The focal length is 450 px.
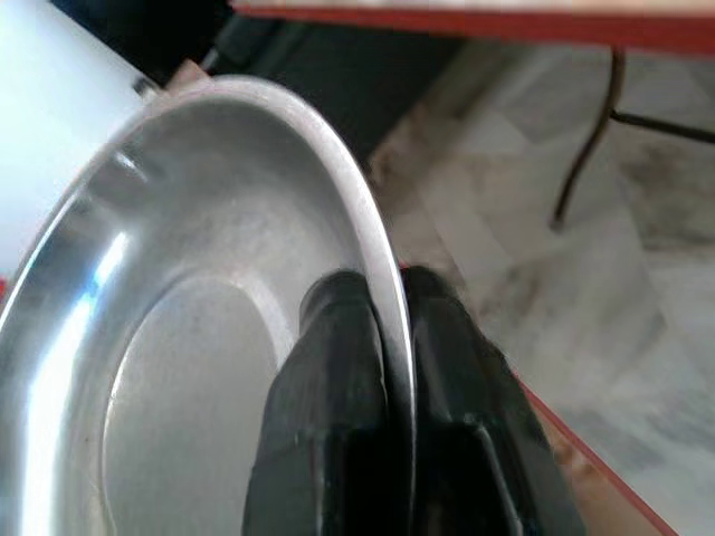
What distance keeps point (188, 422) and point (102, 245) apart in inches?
3.47

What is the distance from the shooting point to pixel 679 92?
0.909 metres

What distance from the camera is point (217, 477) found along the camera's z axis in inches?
4.77

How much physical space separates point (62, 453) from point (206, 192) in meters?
0.114

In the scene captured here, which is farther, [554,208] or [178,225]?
[554,208]

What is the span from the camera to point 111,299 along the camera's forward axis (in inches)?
7.20

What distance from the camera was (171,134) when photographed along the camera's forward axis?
0.151 metres

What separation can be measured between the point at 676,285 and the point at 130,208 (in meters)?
0.907

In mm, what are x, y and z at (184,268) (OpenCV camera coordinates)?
(-63, 2, 167)

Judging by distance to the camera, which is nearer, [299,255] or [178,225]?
[299,255]

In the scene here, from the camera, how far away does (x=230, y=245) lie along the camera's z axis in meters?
0.150

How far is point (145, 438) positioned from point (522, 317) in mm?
901

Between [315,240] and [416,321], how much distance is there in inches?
2.29

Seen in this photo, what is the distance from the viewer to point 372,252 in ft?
0.265

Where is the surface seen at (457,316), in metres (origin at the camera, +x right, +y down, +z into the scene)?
(0.016, 0.008, 0.070)

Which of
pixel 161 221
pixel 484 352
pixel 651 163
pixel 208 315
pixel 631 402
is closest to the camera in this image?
pixel 484 352

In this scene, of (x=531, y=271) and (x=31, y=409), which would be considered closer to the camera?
(x=31, y=409)

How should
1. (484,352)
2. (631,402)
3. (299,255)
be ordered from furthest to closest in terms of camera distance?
1. (631,402)
2. (299,255)
3. (484,352)

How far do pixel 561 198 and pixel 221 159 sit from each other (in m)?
0.975

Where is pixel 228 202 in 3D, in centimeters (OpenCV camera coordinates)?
(-4.2, -2.0, 15.1)

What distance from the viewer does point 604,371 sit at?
2.654 ft

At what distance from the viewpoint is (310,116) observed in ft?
0.336

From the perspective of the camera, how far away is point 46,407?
0.580 feet
